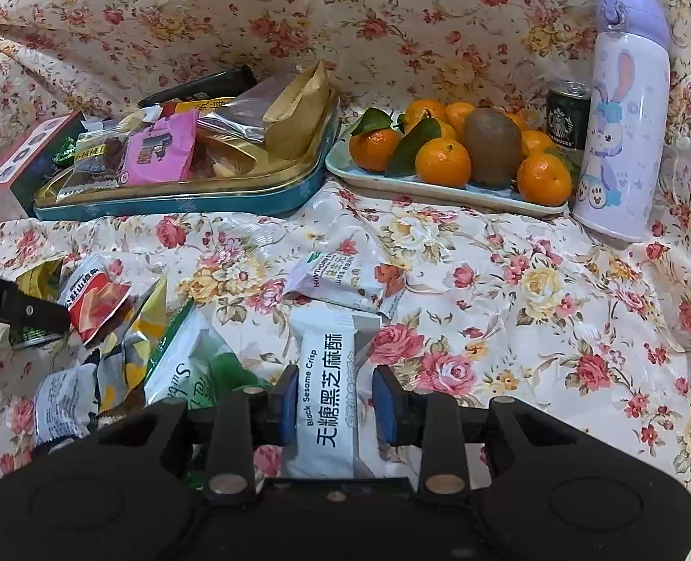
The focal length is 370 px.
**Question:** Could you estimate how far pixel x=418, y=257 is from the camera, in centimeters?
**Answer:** 21.6 cm

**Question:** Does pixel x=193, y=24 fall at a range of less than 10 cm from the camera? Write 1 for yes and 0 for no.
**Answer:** 0

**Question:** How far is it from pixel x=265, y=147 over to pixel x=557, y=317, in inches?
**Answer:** 8.9 in

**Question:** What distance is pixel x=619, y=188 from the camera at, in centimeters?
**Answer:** 20.0 cm

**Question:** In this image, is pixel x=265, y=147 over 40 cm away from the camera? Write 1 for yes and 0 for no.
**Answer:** 0

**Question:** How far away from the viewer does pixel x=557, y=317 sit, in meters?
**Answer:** 0.181 m

